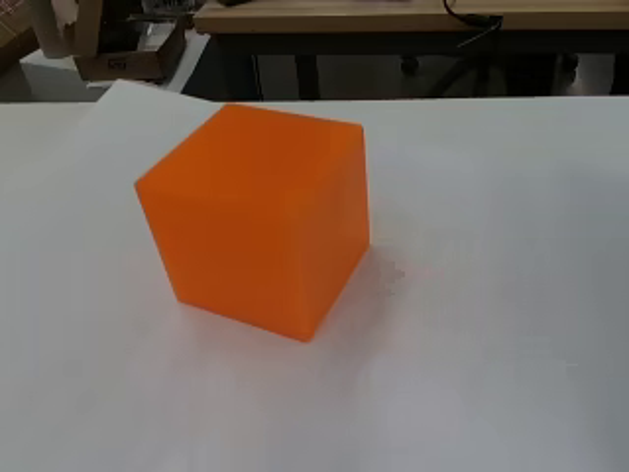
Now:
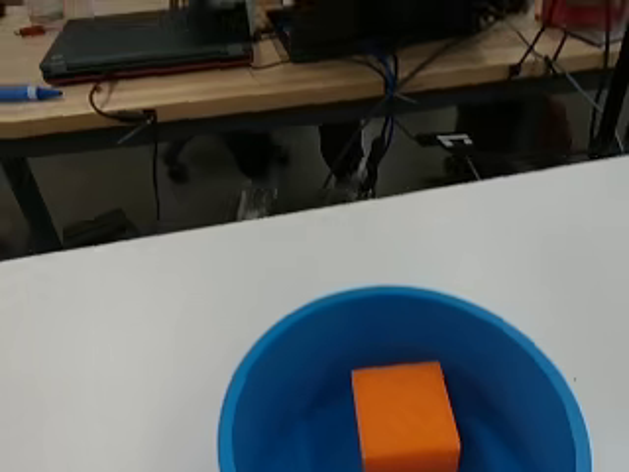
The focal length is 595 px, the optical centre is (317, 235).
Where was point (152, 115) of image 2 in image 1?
[498, 21]
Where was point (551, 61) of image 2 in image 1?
out of view
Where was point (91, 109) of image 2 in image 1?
[443, 9]
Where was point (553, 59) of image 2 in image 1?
out of view
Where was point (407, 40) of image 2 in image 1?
out of view
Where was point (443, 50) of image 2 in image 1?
out of view
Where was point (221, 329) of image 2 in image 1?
out of view
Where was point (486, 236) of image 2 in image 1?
out of view
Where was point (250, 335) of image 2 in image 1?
out of view
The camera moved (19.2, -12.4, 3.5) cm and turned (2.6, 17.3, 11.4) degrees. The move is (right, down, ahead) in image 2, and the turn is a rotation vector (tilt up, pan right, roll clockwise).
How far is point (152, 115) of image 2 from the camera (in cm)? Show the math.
Same point in image 1: (498, 21)
Lens distortion: small
With the camera's turn undone = (498, 21) rotated by (-2.6, -17.3, -11.4) degrees = (272, 45)
Disparity in x = 272 - 152 = 120 px
Pixels from centre = 272 - 317 = -45 px
Depth = (focal length * move right - pixels from centre * move ahead) / disparity = (595 * 19.2 - (-45) * 3.5) / 120 = (11424 - (-157.5)) / 120 = 11581.5 / 120 = 96.5 cm
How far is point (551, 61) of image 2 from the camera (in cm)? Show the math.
Same point in image 1: out of view, so can't triangulate
Depth by eye ≈ 103.7 cm
